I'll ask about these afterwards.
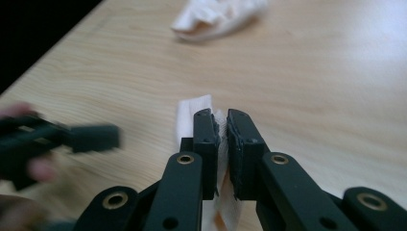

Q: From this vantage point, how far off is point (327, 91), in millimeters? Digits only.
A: 177
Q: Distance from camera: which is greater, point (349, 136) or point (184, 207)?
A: point (349, 136)
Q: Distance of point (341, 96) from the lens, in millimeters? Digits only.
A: 171
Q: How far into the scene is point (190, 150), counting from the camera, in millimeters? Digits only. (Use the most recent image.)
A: 85
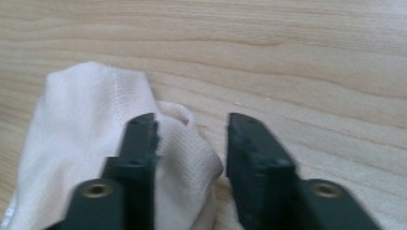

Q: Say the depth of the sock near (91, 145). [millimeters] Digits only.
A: 105
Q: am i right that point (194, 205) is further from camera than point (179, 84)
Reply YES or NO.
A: NO
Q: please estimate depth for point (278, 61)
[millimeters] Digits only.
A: 143
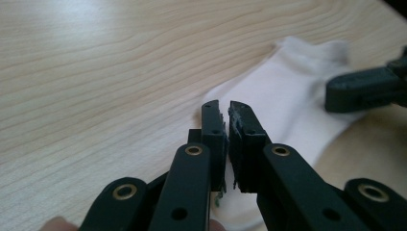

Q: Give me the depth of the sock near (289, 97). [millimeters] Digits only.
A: 165
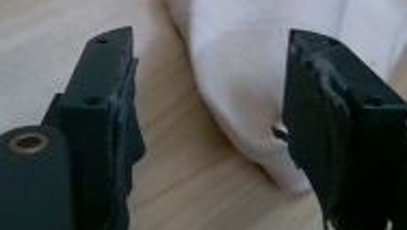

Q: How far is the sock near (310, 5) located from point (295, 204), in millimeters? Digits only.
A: 62
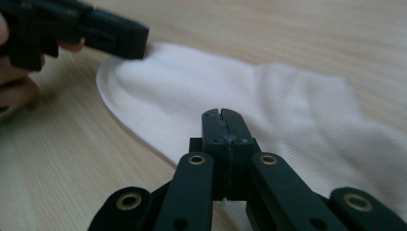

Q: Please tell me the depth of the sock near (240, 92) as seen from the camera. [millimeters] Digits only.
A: 134
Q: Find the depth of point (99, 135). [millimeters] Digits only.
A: 159
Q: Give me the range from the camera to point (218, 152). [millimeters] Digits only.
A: 75
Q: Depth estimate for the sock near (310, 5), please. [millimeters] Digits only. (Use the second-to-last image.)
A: 151
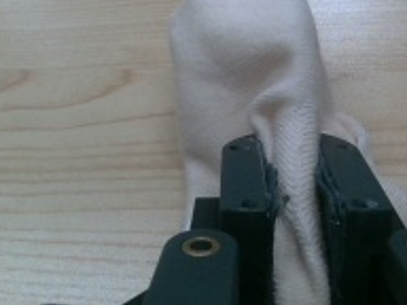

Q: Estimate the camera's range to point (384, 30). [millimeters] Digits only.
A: 143
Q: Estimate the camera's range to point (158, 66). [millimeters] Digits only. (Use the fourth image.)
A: 130
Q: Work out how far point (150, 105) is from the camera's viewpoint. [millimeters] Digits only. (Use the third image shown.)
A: 132
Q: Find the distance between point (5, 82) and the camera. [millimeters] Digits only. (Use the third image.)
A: 111
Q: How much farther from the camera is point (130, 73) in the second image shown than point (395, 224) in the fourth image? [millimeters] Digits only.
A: 49
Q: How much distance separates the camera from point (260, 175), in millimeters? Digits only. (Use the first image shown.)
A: 74
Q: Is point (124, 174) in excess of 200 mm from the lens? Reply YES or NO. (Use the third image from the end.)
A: NO
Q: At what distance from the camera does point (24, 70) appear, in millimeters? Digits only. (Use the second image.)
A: 183
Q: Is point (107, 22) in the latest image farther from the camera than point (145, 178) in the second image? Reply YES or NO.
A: YES
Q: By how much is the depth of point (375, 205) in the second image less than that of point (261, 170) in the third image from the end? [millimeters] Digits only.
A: 27
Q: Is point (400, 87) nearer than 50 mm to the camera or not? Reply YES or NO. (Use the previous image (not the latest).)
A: NO
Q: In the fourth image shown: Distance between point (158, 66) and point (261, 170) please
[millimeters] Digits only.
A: 40
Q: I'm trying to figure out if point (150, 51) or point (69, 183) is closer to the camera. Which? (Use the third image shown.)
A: point (69, 183)
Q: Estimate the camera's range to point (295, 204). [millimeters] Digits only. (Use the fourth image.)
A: 137
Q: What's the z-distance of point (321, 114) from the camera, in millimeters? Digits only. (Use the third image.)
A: 166
